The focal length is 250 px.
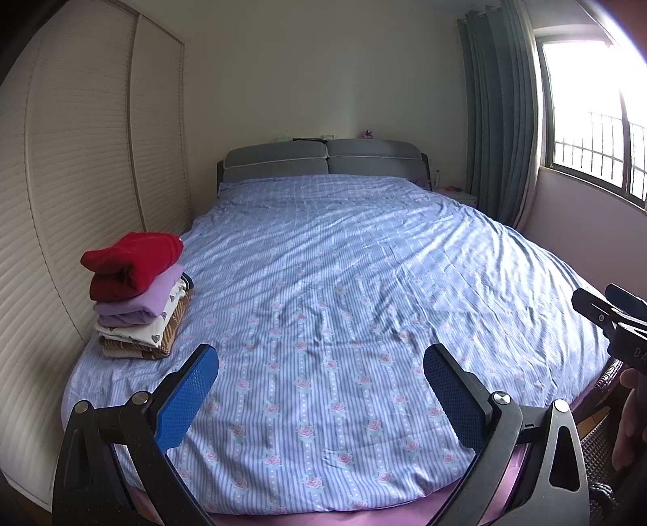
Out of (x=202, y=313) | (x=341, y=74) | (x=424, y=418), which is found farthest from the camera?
(x=341, y=74)

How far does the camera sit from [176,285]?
523mm

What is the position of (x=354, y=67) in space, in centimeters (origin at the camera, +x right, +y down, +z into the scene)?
(33.3, -199.9, 175.3)

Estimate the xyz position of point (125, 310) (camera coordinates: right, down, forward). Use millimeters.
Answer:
(-378, 70, 371)

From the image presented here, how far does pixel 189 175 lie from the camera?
2118 mm

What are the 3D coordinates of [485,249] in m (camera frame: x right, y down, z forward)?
(0.623, -0.098, 0.784)

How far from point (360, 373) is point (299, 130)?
2246 mm

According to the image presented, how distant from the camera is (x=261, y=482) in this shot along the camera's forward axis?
240 mm

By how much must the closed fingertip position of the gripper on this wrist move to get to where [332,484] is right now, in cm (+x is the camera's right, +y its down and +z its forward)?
(1.7, 24.6, 11.4)

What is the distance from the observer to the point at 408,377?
0.391 metres

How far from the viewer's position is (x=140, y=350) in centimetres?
41.6

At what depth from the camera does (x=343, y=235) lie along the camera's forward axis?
0.897 m

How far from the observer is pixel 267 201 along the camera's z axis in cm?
148.9

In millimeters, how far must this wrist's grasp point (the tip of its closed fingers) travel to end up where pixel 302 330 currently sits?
375

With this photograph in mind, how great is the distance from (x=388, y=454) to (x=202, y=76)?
286.0cm

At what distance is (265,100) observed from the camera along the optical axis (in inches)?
73.56

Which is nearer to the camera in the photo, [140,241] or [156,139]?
[140,241]

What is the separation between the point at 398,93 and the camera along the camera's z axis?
1.884m

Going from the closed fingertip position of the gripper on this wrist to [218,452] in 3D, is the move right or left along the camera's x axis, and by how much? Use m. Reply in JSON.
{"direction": "left", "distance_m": 0.152}

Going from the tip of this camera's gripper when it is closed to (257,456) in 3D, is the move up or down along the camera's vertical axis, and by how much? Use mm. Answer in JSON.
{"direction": "down", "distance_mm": 225}

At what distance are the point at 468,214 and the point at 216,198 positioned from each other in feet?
7.259

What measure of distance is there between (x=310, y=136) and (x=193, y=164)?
3.896ft

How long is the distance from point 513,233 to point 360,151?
57.46 inches

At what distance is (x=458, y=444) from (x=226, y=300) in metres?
0.573

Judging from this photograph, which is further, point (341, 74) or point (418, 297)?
point (341, 74)

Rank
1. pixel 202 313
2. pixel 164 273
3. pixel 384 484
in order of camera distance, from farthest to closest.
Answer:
pixel 202 313 > pixel 164 273 > pixel 384 484

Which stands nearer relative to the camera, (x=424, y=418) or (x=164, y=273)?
(x=424, y=418)
